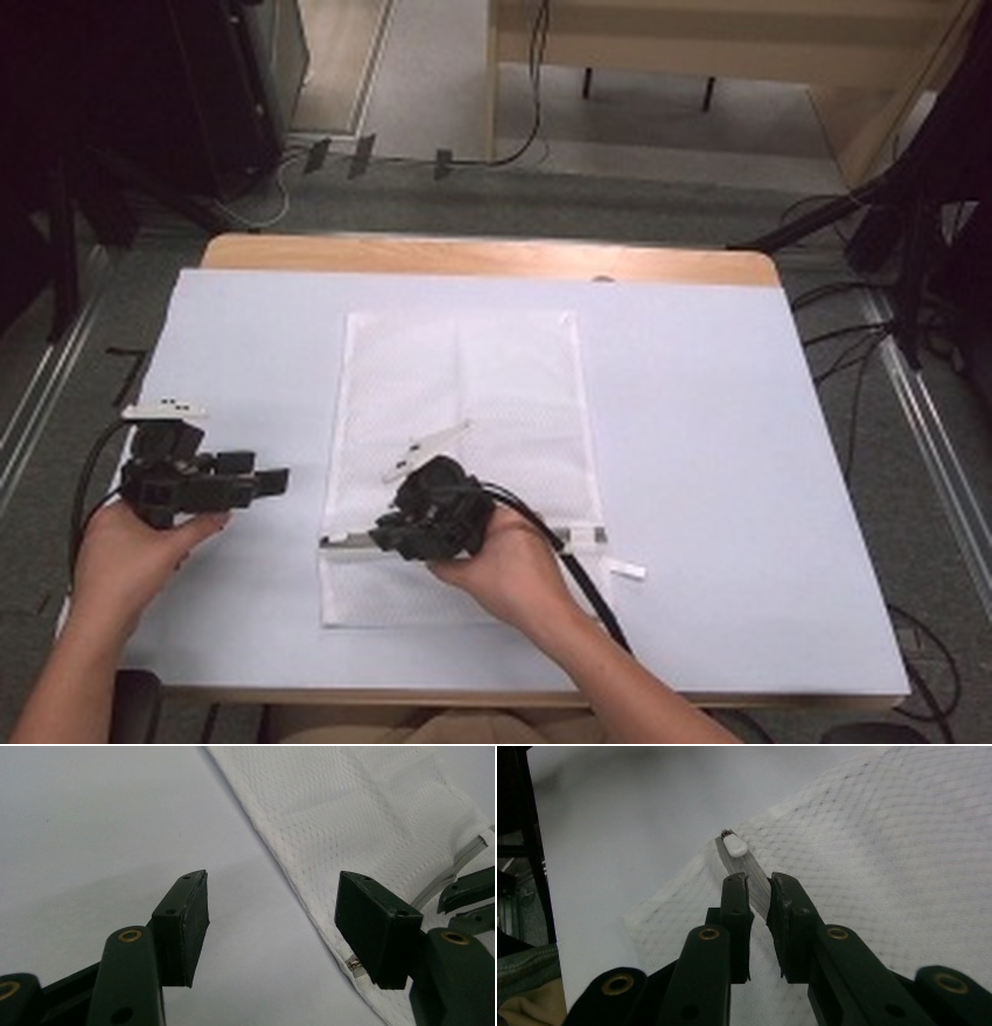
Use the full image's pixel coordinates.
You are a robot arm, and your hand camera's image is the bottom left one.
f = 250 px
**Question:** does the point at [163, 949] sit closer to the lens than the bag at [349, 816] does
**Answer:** Yes.

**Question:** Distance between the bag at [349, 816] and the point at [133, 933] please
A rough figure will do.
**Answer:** The actual distance between the bag at [349, 816] and the point at [133, 933] is close to 20 centimetres.

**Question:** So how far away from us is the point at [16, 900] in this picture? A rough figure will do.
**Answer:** The estimated depth of the point at [16, 900] from the camera is 12 centimetres.

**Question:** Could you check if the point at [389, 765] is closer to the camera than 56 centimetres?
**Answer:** Yes.

